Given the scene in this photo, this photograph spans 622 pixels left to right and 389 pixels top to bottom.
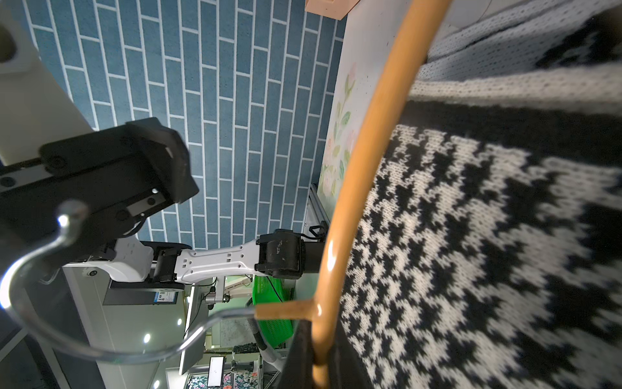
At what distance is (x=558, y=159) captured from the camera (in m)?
0.103

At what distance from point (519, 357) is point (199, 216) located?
29.39 inches

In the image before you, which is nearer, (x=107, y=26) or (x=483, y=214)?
(x=483, y=214)

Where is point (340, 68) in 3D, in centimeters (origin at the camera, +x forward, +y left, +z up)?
(51.0, -6.4, 28.5)

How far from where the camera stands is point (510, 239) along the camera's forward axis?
0.121 m

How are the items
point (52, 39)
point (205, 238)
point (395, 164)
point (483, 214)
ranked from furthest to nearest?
point (205, 238)
point (52, 39)
point (395, 164)
point (483, 214)

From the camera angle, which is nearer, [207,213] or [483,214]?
[483,214]

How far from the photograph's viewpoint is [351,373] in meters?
0.062

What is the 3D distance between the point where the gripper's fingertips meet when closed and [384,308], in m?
0.156

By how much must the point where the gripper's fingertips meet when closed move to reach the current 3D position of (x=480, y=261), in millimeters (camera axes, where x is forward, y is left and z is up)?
(41, -104, 15)

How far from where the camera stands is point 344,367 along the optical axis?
2.54 inches

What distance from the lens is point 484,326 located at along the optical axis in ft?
0.434

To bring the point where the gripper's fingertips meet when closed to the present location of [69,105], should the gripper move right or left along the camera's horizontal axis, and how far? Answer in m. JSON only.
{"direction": "left", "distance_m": 0.157}

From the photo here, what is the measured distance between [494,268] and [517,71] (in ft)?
0.350

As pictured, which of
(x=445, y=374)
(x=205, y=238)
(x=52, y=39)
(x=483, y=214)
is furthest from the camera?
(x=205, y=238)

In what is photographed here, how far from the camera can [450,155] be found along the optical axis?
0.159 metres

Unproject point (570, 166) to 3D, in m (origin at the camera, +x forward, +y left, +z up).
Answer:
(0.099, -0.117, 0.015)

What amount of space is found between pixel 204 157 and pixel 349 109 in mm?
432

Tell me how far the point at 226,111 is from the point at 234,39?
0.514 ft

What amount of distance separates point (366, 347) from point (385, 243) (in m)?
0.114

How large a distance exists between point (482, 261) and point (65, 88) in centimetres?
82.3

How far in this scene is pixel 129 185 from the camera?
0.149 m

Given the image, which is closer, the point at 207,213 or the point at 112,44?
the point at 112,44

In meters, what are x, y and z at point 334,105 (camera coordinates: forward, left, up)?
(0.533, -0.052, 0.215)

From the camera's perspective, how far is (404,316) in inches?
7.72

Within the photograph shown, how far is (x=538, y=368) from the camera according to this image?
4.23 inches

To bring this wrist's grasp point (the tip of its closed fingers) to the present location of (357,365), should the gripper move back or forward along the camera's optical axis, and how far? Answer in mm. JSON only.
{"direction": "back", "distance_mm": 28}
